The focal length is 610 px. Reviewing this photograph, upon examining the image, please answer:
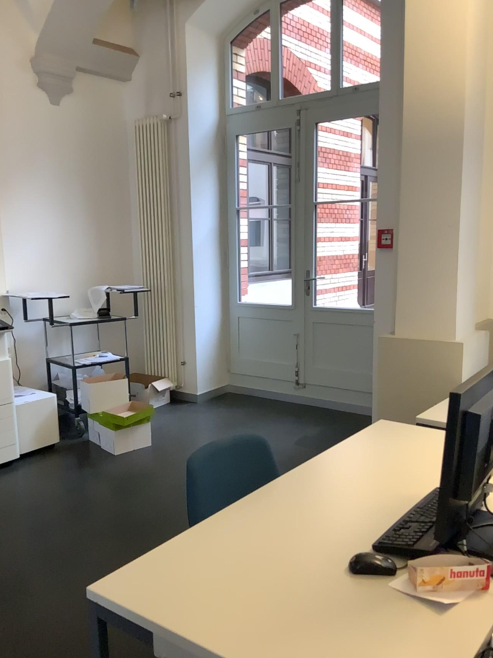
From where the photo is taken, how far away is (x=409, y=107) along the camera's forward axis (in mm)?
3229

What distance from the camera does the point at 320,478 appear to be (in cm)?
202

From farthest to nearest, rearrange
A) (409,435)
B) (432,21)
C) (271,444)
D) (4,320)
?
(271,444) > (4,320) > (432,21) > (409,435)

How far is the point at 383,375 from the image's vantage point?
3.51m

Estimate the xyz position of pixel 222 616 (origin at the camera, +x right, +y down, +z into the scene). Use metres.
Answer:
(-0.05, 0.61, 1.28)

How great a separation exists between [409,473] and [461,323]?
165cm

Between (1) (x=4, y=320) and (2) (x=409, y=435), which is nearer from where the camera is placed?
(2) (x=409, y=435)

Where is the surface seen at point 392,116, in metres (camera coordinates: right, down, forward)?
(1.01, -1.46, 4.24)

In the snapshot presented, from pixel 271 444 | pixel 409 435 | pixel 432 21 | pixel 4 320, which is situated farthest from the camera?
pixel 271 444

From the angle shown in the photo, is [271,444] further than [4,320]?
Yes

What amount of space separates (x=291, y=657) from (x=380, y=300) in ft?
11.3

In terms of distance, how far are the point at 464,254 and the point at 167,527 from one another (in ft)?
7.26

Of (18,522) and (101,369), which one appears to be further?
(101,369)

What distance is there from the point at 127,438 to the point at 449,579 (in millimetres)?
3309

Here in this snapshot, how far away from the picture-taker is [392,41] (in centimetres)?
426

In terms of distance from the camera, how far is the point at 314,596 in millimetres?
1349

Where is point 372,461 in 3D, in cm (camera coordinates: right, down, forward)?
(44, 47, 216)

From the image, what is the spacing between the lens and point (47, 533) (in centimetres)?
318

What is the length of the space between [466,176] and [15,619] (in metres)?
3.08

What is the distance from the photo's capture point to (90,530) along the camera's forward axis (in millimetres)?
3212

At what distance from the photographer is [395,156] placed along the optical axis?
419 cm

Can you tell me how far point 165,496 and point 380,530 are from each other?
88.2 inches

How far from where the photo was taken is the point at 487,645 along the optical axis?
1.19 m
